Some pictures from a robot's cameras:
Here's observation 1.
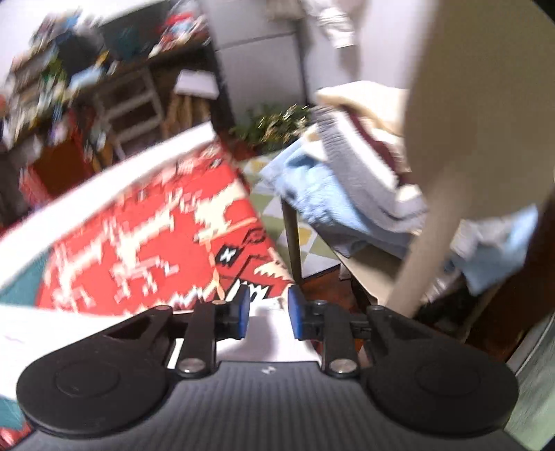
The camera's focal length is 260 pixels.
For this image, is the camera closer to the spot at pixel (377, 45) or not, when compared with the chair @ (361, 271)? no
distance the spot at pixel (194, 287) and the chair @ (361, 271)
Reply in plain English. The distance separating the spot at pixel (194, 287) and the chair @ (361, 271) is roughly 187 millimetres.
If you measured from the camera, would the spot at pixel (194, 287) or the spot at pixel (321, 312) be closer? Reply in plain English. Of the spot at pixel (194, 287) and the spot at pixel (321, 312), the camera is closer to the spot at pixel (321, 312).
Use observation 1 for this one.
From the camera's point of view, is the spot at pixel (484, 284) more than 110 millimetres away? yes
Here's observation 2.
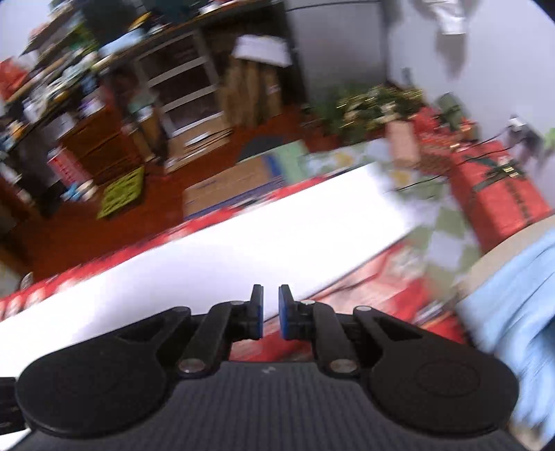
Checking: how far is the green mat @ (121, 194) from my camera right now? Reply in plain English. The green mat @ (121, 194) lies at roughly 1256 millimetres from the camera.
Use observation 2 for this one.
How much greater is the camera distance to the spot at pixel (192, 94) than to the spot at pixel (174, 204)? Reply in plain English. Relative to the spot at pixel (174, 204), the spot at pixel (192, 94) is further back by 290 millimetres.
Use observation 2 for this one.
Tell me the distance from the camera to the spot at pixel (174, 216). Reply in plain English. Measured from the camera, the spot at pixel (174, 216) is 1106 millimetres away.
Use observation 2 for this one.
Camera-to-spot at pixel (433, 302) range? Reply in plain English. The camera is separated from the spot at pixel (433, 302) by 197 millimetres.
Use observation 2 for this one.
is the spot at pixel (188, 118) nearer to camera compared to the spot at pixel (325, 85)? no
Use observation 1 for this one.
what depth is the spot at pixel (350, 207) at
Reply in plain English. The scene depth at the spot at pixel (350, 207) is 225 millimetres.
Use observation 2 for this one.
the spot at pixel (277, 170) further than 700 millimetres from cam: yes
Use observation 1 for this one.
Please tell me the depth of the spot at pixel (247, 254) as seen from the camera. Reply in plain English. The distance between the lens and the spot at pixel (247, 254) is 231 millimetres.
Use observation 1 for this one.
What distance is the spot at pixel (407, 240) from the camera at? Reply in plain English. The spot at pixel (407, 240) sits 201 millimetres from the camera.
